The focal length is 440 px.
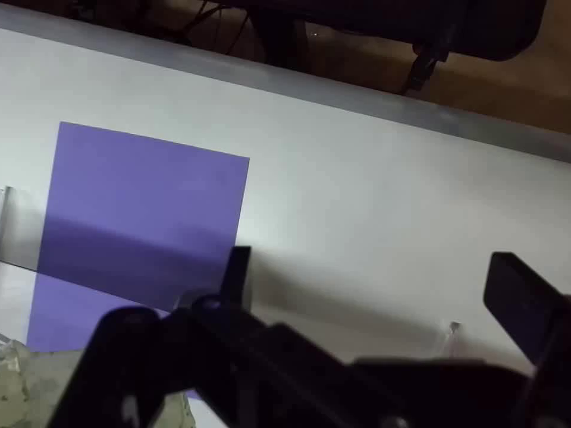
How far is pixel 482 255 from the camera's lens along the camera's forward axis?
1.753ft

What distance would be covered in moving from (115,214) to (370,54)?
113.8 centimetres

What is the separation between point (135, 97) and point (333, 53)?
3.393 feet

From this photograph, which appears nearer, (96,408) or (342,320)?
(96,408)

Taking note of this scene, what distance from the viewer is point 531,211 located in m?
0.526

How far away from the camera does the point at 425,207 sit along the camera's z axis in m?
0.539

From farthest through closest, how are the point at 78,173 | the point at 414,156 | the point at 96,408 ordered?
the point at 78,173 > the point at 414,156 > the point at 96,408

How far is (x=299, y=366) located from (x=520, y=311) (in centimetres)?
8.8

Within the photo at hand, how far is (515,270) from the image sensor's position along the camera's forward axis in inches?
5.55

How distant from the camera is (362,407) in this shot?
0.072 m

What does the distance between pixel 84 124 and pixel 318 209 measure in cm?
32.7

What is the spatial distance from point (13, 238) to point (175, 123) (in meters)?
0.275

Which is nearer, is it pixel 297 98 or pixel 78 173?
pixel 297 98

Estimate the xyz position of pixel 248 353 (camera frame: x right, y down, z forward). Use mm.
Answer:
(-8, 29, 90)

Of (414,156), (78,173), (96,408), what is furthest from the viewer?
(78,173)

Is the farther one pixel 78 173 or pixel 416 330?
pixel 78 173

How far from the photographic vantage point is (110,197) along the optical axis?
0.580 m

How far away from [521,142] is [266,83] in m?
0.318

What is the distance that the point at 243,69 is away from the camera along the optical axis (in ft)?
1.802

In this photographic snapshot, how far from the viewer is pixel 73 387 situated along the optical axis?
8.6 cm

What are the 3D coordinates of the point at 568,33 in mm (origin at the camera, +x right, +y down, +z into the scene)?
(915, -583, 1403)

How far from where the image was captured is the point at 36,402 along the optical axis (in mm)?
294

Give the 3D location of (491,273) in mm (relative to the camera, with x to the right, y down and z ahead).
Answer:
(75, 22, 158)
